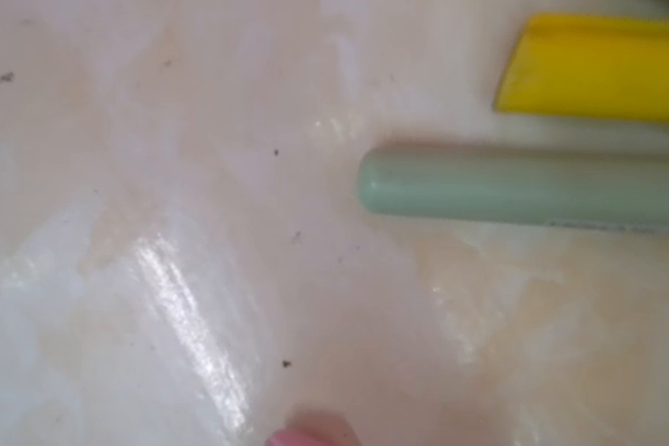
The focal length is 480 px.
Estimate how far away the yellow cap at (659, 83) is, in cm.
6.8
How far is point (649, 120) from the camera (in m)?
0.072
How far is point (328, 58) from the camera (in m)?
0.083
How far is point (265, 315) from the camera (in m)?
0.092
